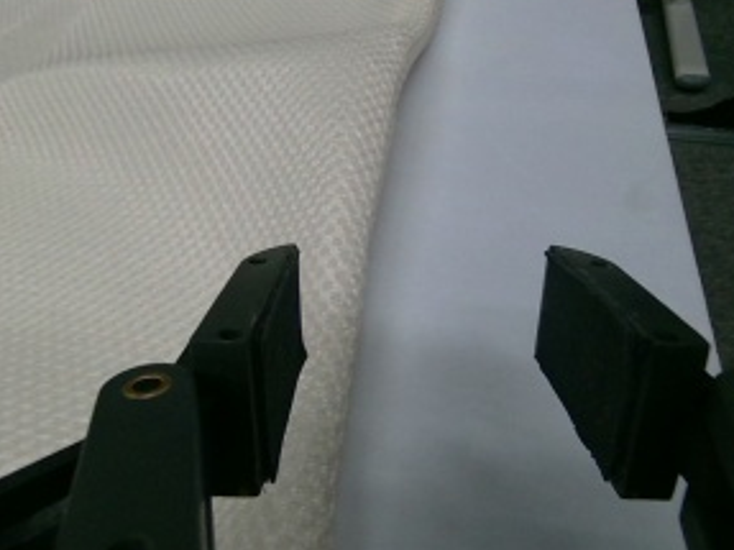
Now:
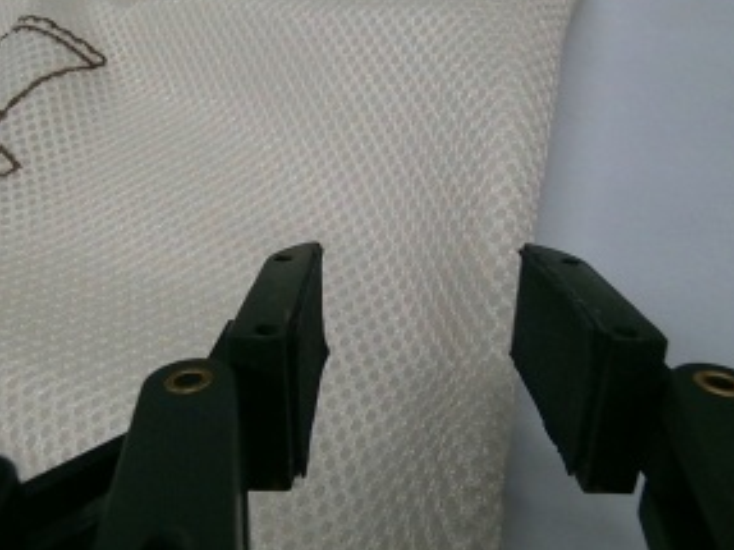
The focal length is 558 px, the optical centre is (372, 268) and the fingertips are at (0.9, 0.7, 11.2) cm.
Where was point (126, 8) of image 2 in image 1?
[3, 83]
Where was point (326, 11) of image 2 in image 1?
[184, 71]
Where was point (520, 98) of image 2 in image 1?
[349, 129]
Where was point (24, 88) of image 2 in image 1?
out of view
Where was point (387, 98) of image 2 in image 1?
[238, 142]
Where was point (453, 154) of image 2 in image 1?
[293, 184]
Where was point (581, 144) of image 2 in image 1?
[418, 170]
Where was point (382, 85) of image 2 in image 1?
[234, 131]
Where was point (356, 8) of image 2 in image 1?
[211, 67]
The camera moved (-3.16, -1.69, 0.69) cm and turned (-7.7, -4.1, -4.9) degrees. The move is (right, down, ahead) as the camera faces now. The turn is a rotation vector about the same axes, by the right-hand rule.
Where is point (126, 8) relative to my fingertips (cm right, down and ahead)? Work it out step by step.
Match in image 1: (3, 83)
Lens distortion: small
With the camera's turn undone = (3, 83) rotated by (7.7, 4.1, 4.9) degrees = (59, -25)
Parallax in x = 59 - 126 = -67 px
Pixels from centre = 59 - 372 = -313 px
Depth = (focal length * move right - pixels from centre * move ahead) / parallax = (558 * (-3.16) - (-313) * 0.69) / (-67) = (-1763.28 - (-215.97)) / (-67) = -1547.31 / (-67) = 23.1 cm
Right of the camera = (x - centre x) * depth / focal length = (126 - 372) * 23.1 / 558 = -10.2 cm
Down from the camera = (y - centre y) * depth / focal length = (8 - 268) * 23.1 / 558 = -10.8 cm
From the fingertips = (right, down, depth) - fingertips = (-10.2, -10.8, 23.1) - (0.9, 0.7, 11.2) = (-11.1, -11.5, 11.9) cm
Between the fingers? no
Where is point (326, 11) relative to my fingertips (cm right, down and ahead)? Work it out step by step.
Match in image 1: (184, 71)
Lens distortion: small
With the camera's turn undone = (184, 71) rotated by (7.7, 4.1, 4.9) degrees = (239, -27)
Parallax in x = 239 - 326 = -87 px
Pixels from centre = 239 - 372 = -133 px
Depth = (focal length * move right - pixels from centre * move ahead) / parallax = (558 * (-3.16) - (-133) * 0.69) / (-87) = (-1763.28 - (-91.77)) / (-87) = -1671.51 / (-87) = 19.2 cm
Right of the camera = (x - centre x) * depth / focal length = (326 - 372) * 19.2 / 558 = -1.6 cm
Down from the camera = (y - centre y) * depth / focal length = (11 - 268) * 19.2 / 558 = -8.8 cm
From the fingertips = (right, down, depth) - fingertips = (-1.6, -8.8, 19.2) - (0.9, 0.7, 11.2) = (-2.5, -9.5, 8.0) cm
Between the fingers? no
